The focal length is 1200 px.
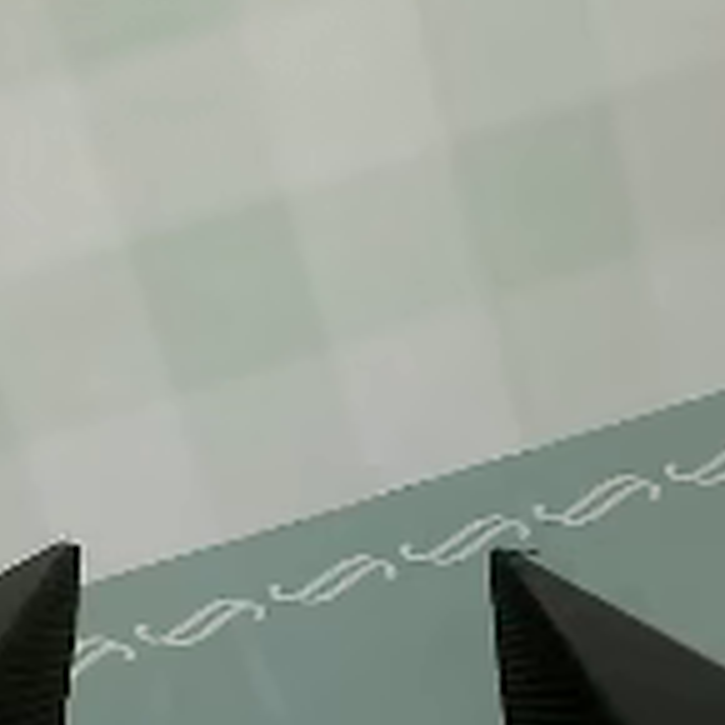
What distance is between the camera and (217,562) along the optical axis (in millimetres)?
295

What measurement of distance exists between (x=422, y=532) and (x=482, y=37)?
11.9 cm

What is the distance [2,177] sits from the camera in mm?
268

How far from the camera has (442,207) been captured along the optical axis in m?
0.282

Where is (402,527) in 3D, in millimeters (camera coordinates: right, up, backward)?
(10, -41, -299)

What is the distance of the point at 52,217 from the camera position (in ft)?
0.890

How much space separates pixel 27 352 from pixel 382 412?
0.085 meters

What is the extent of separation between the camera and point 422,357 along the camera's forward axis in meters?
0.289

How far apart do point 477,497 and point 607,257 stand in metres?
0.066

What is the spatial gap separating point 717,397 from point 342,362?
0.308ft

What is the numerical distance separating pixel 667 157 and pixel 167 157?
11.6 centimetres

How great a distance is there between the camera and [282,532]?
29.5cm

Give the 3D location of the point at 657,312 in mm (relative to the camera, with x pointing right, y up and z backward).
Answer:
(71, 12, -294)

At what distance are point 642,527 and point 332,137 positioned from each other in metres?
0.125

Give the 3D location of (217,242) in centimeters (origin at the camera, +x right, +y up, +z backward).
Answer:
(-3.3, 2.8, -27.7)

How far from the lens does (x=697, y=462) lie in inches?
12.00

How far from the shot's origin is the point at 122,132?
26.9cm

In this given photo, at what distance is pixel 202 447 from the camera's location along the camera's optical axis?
0.944ft
